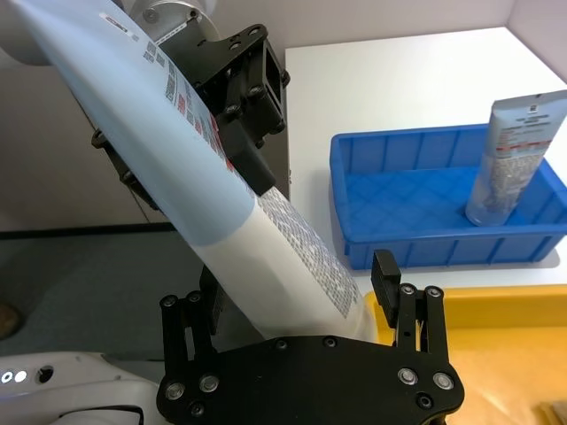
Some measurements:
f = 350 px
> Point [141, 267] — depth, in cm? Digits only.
128.1
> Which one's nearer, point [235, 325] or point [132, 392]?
point [132, 392]
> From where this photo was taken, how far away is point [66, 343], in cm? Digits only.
113.3
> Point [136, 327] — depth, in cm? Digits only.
113.1
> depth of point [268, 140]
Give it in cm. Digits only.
100.7
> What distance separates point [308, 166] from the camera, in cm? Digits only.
54.4
